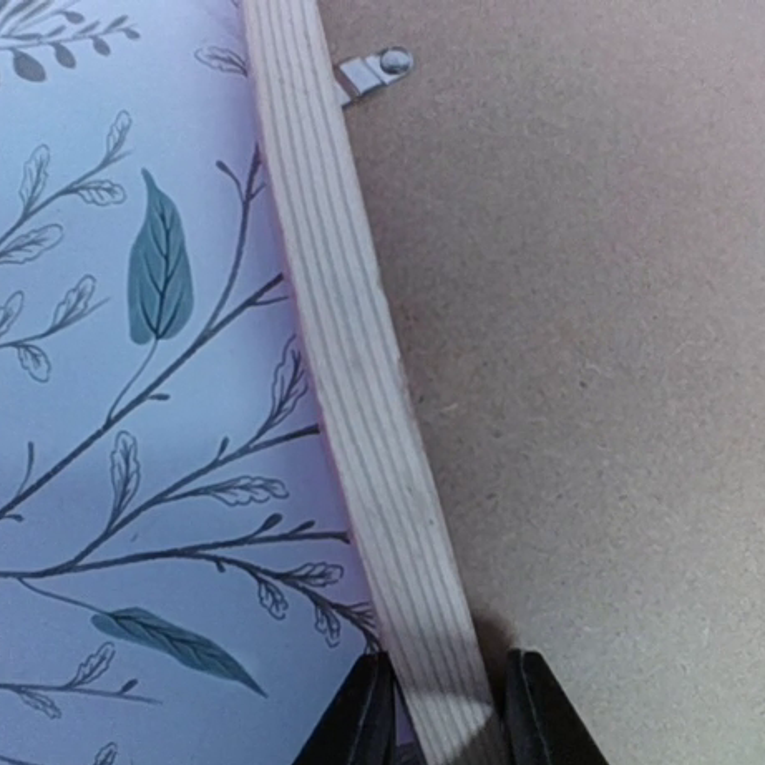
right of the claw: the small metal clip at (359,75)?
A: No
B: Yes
A
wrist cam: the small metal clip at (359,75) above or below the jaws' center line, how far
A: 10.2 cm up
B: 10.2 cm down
A
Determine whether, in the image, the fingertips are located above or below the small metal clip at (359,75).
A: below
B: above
A
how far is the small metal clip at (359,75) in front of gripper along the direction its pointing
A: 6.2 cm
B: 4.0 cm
A
